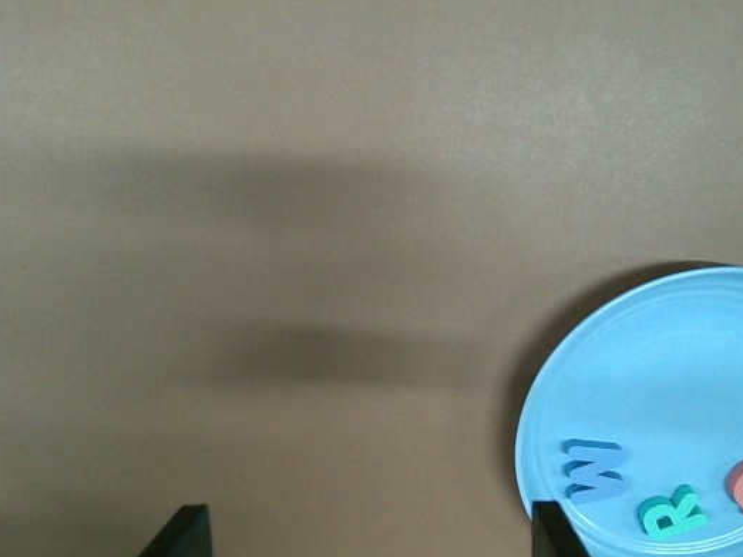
Q1. Depth estimate for the blue plate at (x=703, y=379), please.
A1. 0.297m

Q2. Estimate how far the blue plate at (x=703, y=379) sits to the left or right of the gripper tips.
A2. right by 0.172m

Q3. In the end effector's frame, where vertically is the blue plate at (x=703, y=379) compared with the gripper's line of pointing?
A3. up by 0.006m

